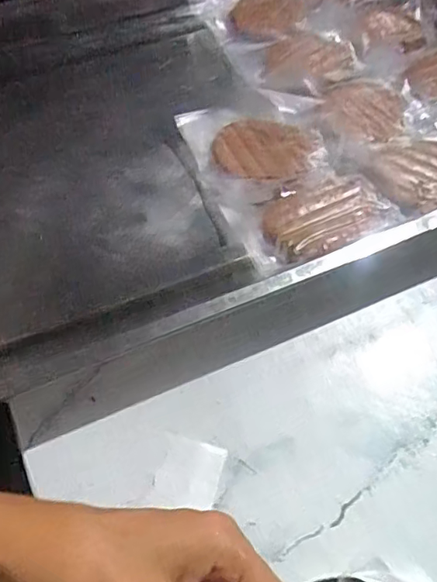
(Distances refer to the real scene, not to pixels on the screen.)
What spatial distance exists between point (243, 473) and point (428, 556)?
108 mm

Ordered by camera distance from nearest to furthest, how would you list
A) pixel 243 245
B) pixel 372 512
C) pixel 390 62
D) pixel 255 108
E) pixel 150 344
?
pixel 372 512 → pixel 150 344 → pixel 243 245 → pixel 255 108 → pixel 390 62

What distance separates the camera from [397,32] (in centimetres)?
50.8

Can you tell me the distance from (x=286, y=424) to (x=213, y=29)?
383mm

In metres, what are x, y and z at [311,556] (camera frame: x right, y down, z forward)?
(0.051, 0.145, 0.294)

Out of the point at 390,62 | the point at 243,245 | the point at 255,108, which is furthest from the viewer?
the point at 390,62

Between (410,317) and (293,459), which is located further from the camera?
(410,317)

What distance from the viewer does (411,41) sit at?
19.74 inches

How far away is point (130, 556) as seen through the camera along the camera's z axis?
19.5 centimetres

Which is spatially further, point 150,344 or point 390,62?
point 390,62

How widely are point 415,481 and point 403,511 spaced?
0.02 m

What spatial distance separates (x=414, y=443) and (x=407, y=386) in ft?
0.12

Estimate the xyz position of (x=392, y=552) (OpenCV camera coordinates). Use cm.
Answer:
(9.4, 14.2, 29.3)

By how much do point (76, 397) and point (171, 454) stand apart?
71 millimetres

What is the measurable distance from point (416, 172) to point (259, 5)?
10.38 inches

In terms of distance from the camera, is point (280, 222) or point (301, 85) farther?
point (301, 85)

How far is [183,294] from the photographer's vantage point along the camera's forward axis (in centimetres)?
37.9

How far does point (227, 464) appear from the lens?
0.32 metres

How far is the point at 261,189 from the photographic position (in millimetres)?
412

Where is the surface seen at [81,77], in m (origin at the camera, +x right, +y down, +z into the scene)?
(-0.129, -0.201, 0.509)

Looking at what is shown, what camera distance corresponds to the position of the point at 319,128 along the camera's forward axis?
1.420 ft

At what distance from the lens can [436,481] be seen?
12.28 inches

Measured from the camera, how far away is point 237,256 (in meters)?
0.39
